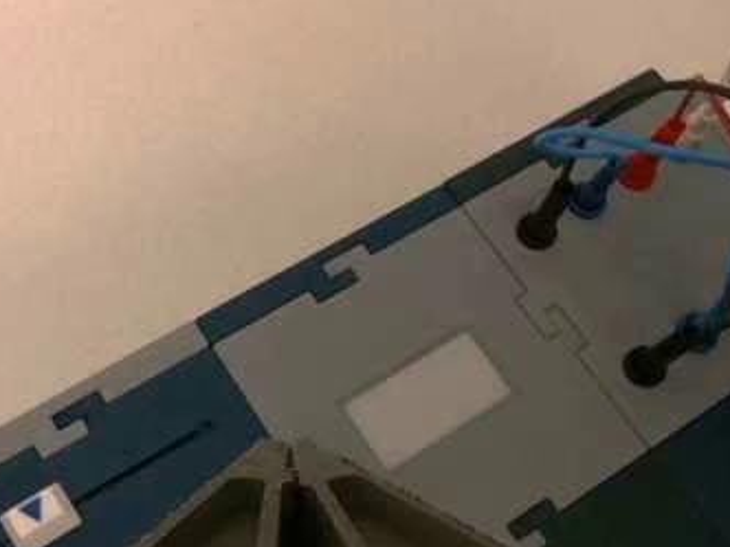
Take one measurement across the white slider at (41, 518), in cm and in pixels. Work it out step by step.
Real size ≈ 1.9 cm
Endpoints: (10, 538), (70, 501)
Size in the image = √((70 − 10)² + (538 − 501)²) = 70 px
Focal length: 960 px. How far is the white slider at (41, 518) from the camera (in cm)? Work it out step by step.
Distance from the camera = focal length × real size ÷ size in the image = 960 × 1.9 ÷ 70 = 26.1 cm
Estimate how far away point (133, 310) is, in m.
0.393
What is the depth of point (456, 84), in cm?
44.3
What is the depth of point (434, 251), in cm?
31.4
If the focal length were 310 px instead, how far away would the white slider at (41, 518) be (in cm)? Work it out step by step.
Distance from the camera = focal length × real size ÷ size in the image = 310 × 1.9 ÷ 70 = 8.4 cm
